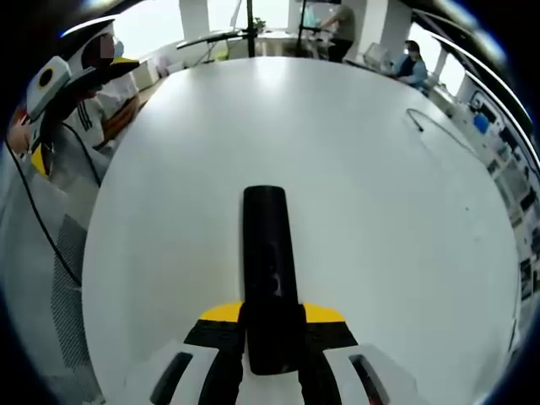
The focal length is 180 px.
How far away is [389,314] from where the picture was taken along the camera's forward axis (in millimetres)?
116

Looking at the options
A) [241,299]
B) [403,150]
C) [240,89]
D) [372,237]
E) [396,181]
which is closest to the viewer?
[241,299]

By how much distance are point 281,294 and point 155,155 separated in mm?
227

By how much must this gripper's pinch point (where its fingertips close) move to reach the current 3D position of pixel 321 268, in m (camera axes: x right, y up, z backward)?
(0.029, 0.013, -0.009)

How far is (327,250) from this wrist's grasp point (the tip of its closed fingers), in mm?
49

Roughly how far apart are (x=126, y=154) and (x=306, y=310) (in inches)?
12.15

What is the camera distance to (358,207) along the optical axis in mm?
164

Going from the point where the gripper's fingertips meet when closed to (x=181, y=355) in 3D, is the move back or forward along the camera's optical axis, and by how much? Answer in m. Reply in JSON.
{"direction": "back", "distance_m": 0.080}

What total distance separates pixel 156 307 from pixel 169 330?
0.074 ft

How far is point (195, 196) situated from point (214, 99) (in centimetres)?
21.6

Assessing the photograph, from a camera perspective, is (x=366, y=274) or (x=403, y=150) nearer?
(x=366, y=274)

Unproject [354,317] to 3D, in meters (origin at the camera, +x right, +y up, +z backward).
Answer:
(0.068, -0.082, -0.117)

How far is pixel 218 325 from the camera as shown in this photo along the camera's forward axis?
0.075m

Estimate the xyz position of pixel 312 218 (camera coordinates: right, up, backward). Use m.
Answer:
(0.038, -0.001, -0.157)

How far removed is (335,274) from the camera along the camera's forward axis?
13.4 cm

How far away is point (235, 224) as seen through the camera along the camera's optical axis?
0.153m

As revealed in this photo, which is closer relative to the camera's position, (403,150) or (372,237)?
(372,237)

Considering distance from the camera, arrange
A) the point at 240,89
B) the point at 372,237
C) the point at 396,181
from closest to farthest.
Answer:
1. the point at 372,237
2. the point at 396,181
3. the point at 240,89

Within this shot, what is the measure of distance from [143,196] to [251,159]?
0.130m

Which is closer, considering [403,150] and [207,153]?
[207,153]

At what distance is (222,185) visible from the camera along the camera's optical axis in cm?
17.2

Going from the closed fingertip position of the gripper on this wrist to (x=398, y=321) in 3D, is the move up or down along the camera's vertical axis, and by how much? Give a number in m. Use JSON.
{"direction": "down", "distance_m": 0.040}

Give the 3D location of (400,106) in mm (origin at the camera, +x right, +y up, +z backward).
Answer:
(350, 299, -317)

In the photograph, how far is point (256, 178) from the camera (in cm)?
17.6

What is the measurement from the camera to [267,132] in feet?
0.694

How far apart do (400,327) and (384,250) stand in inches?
3.15

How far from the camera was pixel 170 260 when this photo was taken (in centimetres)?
13.5
